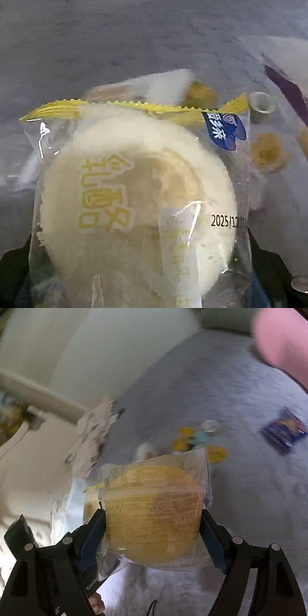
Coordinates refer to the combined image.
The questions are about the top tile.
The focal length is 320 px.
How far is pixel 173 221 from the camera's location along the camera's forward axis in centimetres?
8.6

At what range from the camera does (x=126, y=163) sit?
94 millimetres

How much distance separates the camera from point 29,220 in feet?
0.988

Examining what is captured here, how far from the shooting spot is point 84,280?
0.268ft

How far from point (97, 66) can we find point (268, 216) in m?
0.314

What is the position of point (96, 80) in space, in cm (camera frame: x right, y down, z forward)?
(-8.0, -10.2, 43.2)

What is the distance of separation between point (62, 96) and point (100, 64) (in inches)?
3.17

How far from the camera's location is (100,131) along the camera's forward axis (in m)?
0.101

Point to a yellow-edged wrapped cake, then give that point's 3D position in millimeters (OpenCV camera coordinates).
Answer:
(135, 214), at (-5, 17, 87)

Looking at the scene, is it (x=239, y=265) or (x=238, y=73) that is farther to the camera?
(x=238, y=73)

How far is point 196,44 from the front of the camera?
471 mm

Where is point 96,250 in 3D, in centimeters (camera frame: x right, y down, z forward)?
(-1.6, 2.7, 8.4)

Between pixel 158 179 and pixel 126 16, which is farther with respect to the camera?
pixel 126 16

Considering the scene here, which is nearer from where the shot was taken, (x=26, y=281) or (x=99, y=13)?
(x=26, y=281)

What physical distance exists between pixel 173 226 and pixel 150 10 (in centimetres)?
54.9

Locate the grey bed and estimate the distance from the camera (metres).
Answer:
(135, 3), 0.578 metres

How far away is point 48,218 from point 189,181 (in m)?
0.043

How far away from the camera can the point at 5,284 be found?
77 mm

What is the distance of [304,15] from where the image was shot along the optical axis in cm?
52.7
